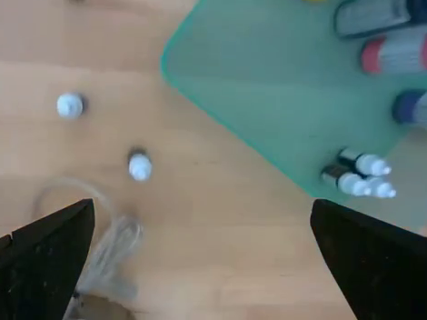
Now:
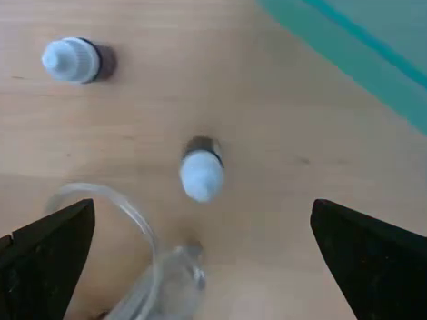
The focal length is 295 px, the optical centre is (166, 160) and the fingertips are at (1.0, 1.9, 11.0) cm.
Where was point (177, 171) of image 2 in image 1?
[124, 168]
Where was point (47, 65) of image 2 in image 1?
[62, 110]
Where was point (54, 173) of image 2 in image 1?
[41, 173]
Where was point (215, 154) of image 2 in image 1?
[146, 157]
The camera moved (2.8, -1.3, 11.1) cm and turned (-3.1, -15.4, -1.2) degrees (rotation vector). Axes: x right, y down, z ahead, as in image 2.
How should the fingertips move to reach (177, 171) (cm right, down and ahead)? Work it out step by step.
In image 1: (124, 168)
Lens distortion: small
Corrected for the turn = (124, 168) rotated by (3.1, 15.4, 1.2) degrees = (204, 152)
Disparity in x = 204 - 177 = 27 px
Pixels from centre = 204 - 166 = 38 px
Depth = (focal length * move right - pixels from centre * move ahead) / disparity = (295 * 2.8 - 38 * 11.1) / 27 = (826 - 421.8) / 27 = 404.2 / 27 = 15.0 cm
Right of the camera = (x - centre x) * depth / focal length = (177 - 166) * 15.0 / 295 = 0.6 cm
Down from the camera = (y - centre y) * depth / focal length = (171 - 160) * 15.0 / 295 = 0.6 cm
From the fingertips = (right, down, depth) - fingertips = (0.6, 0.6, 15.0) - (1.0, 1.9, 11.0) = (-0.4, -1.3, 4.0) cm
Is that point where the fingertips would close? no
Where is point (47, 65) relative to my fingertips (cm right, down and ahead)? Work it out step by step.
In image 1: (62, 110)
Lens distortion: small
Corrected for the turn = (62, 110) rotated by (3.1, 15.4, 1.2) degrees = (146, 95)
Disparity in x = 146 - 47 = 99 px
Pixels from centre = 146 - 166 = -20 px
Depth = (focal length * move right - pixels from centre * move ahead) / disparity = (295 * 2.8 - (-20) * 11.1) / 99 = (826 - (-222)) / 99 = 1048 / 99 = 10.6 cm
Right of the camera = (x - centre x) * depth / focal length = (47 - 166) * 10.6 / 295 = -4.3 cm
Down from the camera = (y - centre y) * depth / focal length = (65 - 160) * 10.6 / 295 = -3.4 cm
From the fingertips = (right, down, depth) - fingertips = (-4.3, -3.4, 10.6) - (1.0, 1.9, 11.0) = (-5.3, -5.3, -0.4) cm
Is that point where the fingertips would close? no
